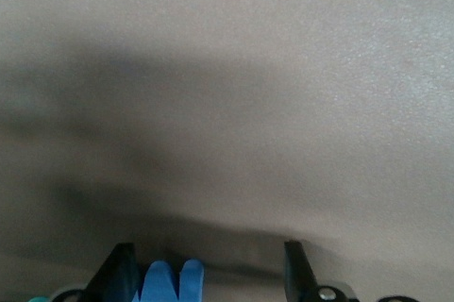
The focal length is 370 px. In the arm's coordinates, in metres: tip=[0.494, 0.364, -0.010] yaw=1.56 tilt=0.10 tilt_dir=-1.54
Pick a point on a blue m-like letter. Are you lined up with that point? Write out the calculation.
Blue m-like letter: pixel (177, 296)
Where the gripper would land: (209, 256)
Gap right in the picture ≈ -0.011 m
Gap up in the picture ≈ -0.010 m
Picture right, in the arm's axes = (cos(yaw), sin(yaw)) = (cos(1.56), sin(1.56)) = (0.011, 1.000)
Picture up, in the arm's axes = (-sin(yaw), cos(yaw)) = (-1.000, 0.011)
Move = gap right · picture right + gap up · picture up = -0.011 · (0.011, 1.000) + (-0.010) · (-1.000, 0.011) = (0.010, -0.011) m
Goal = tip + move = (0.494, 0.364) + (0.010, -0.011) = (0.504, 0.353) m
Distance to move = √(0.010² + (-0.011)²) = 0.015 m
Lined up (within 0.02 m)? 0.015 < 0.02, so yes
